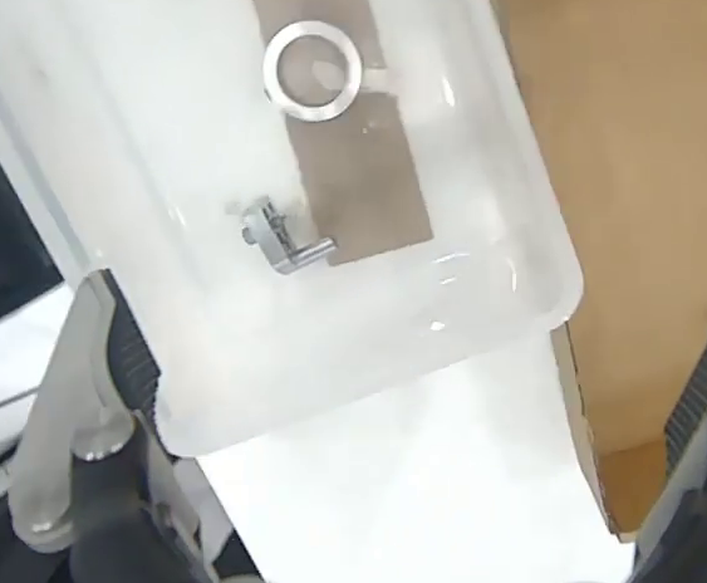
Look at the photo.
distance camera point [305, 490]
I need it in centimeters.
around 39.6 centimeters
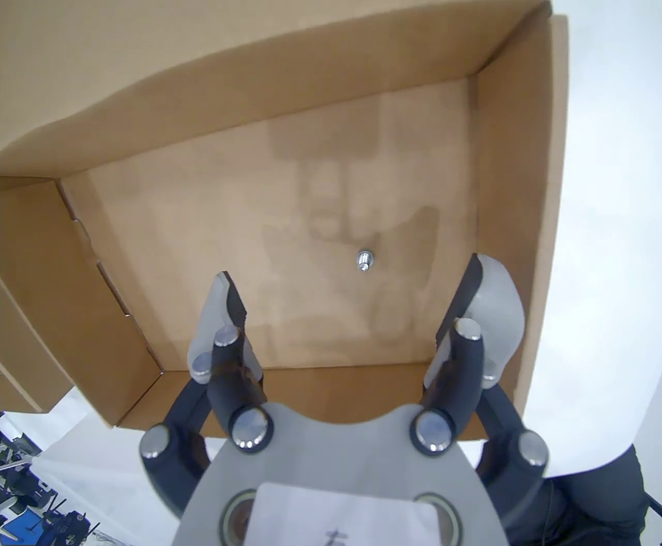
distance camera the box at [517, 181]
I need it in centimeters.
around 11.3 centimeters
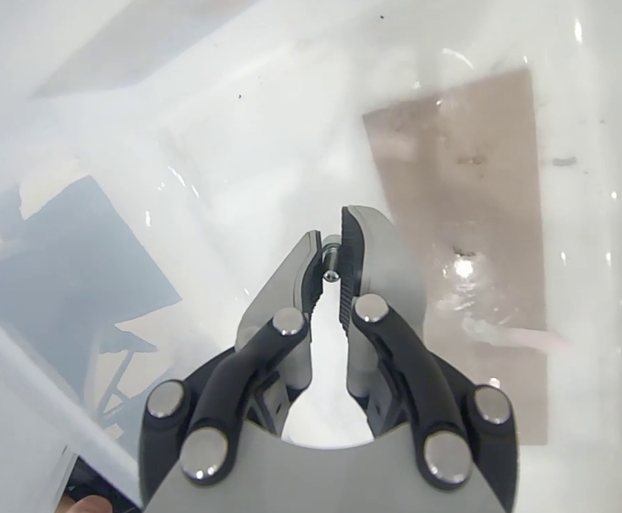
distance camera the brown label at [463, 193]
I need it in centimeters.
around 12.8 centimeters
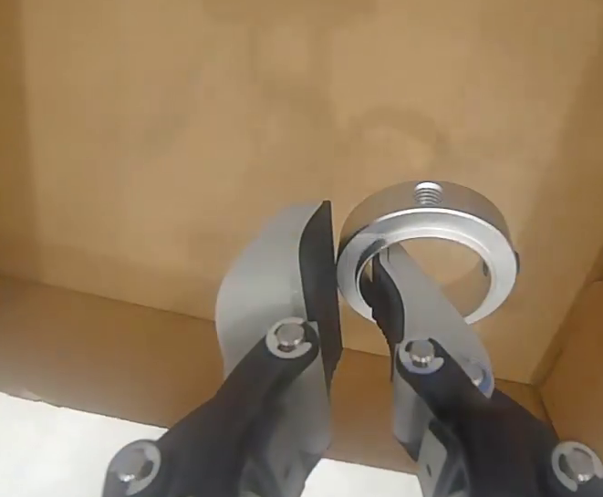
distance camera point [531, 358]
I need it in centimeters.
around 21.7 centimeters
